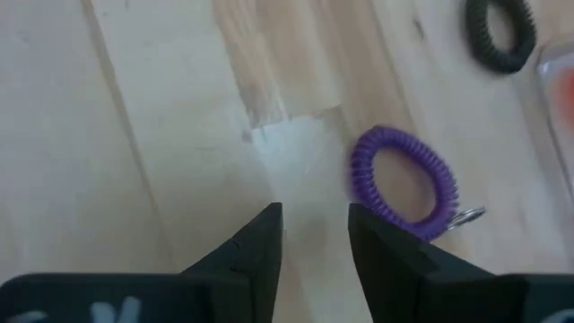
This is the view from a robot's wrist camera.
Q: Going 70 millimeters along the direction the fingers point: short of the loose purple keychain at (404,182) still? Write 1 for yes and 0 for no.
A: 0
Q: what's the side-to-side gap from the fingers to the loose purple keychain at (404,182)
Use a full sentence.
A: To be in line with the loose purple keychain at (404,182), the fingertips should slide 1.8 inches right.
